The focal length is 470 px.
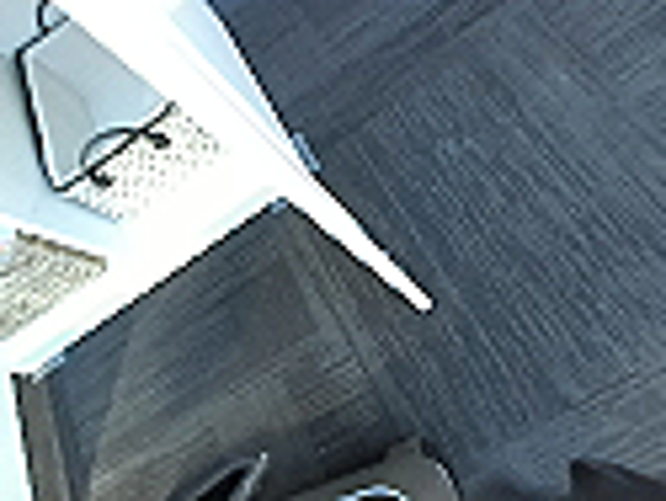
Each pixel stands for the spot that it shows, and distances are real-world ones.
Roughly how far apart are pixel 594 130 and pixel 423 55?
0.36 metres

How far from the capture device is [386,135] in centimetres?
91.6

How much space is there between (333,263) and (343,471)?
36.5 cm

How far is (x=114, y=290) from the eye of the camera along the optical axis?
97.4 centimetres

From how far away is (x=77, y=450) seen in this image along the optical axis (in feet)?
3.25

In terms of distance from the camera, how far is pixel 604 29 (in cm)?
81.0

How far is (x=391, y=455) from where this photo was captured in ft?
2.27

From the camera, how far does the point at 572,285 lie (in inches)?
28.66

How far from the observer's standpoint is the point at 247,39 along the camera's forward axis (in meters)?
1.12

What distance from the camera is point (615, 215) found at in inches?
28.73

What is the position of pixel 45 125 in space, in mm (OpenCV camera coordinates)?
(-520, -227, 860)

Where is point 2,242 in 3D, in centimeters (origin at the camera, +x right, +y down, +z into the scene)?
(-70.1, -1.7, 100.9)

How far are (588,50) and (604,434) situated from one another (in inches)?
25.45

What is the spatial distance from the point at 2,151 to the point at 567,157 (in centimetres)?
95.7

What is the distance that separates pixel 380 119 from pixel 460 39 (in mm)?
220

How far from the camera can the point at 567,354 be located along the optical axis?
0.71 metres

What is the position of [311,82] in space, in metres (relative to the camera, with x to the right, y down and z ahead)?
(-0.045, -0.365, 1.016)

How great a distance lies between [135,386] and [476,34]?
0.99m

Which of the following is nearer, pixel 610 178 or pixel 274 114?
pixel 610 178
